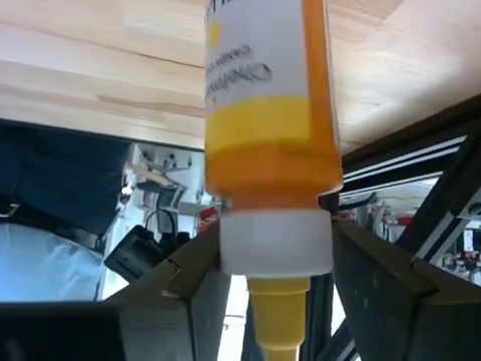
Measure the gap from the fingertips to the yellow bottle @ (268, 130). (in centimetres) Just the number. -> 4.1
